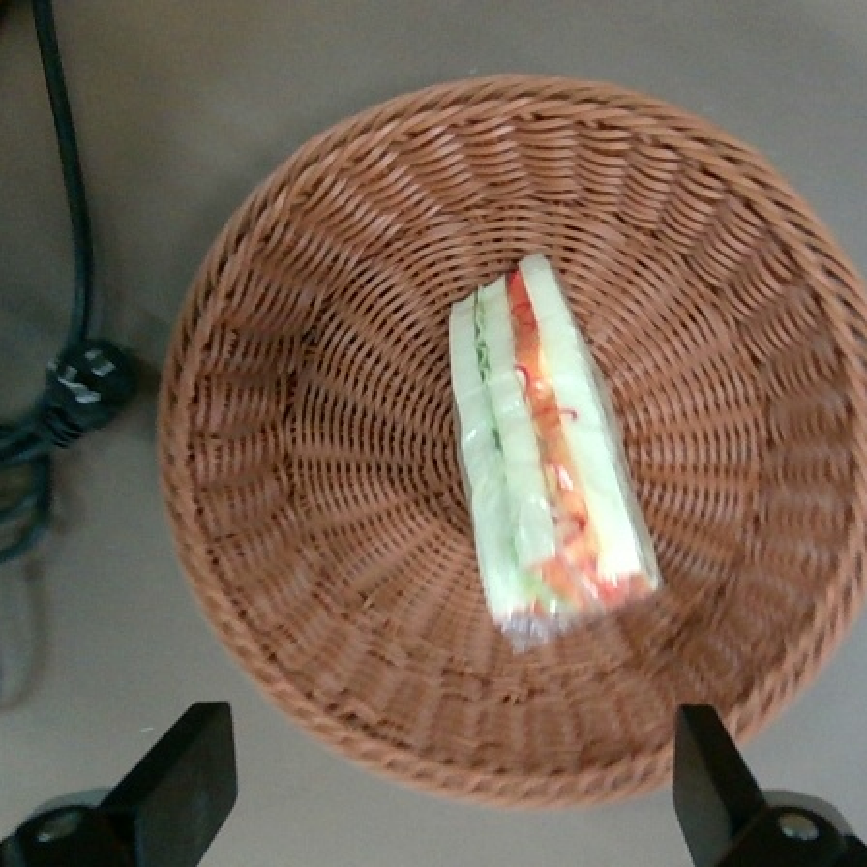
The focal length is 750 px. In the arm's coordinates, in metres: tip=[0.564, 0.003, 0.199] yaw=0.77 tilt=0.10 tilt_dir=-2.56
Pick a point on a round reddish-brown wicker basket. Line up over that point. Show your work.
Round reddish-brown wicker basket: at (732, 329)
Going straight down, the gripper lands at: (495, 618)
Gap right in the image ≈ 0.088 m
Gap up in the image ≈ 0.090 m
Image right, in the arm's axes = (cos(yaw), sin(yaw)) = (cos(0.77), sin(0.77)) = (0.718, 0.696)
Image up, in the arm's axes = (-sin(yaw), cos(yaw)) = (-0.696, 0.718)
Move = gap right × image right + gap up × image up = 0.088 × (0.718, 0.696) + 0.090 × (-0.696, 0.718) = (0.001, 0.126) m
Goal = tip + move = (0.564, 0.003) + (0.001, 0.126) = (0.565, 0.129) m
Length of the move = √(0.001² + 0.126²) = 0.126 m
Already lined up (within 0.02 m)? 0.126 ≥ 0.02, so no
